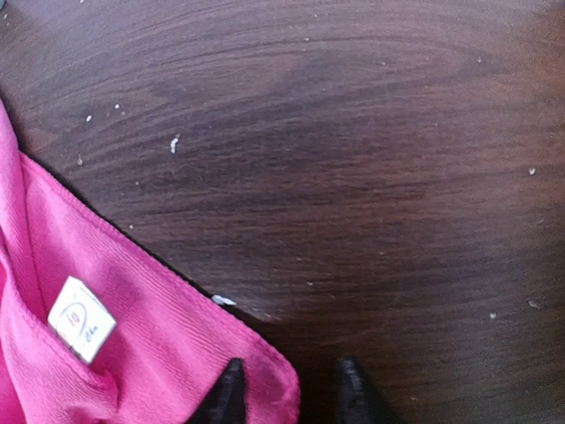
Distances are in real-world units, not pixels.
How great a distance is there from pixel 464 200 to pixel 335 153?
0.052 meters

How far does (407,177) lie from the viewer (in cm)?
10.3

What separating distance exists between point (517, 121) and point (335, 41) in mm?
88

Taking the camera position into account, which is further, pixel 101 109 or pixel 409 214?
pixel 101 109

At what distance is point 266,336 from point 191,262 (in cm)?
4.0

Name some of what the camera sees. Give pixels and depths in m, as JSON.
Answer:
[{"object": "white tag", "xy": [82, 318], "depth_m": 0.088}]

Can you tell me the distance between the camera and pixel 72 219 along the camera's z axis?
4.64 inches

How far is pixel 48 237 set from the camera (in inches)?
4.72

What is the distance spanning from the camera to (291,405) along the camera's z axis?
0.088 meters

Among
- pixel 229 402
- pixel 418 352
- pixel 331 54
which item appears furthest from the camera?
pixel 331 54

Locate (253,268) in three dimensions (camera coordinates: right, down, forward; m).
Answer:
(-0.012, 0.021, 0.106)

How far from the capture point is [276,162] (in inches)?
4.42

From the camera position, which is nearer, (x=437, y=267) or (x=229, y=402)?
(x=229, y=402)

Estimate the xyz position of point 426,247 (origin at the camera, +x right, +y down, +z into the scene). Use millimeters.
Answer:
(49, 13, 97)

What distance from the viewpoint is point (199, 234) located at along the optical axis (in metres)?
0.112

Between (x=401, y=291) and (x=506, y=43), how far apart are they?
13.1 centimetres

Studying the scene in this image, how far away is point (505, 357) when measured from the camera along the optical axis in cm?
8.3

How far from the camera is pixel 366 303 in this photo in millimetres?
97
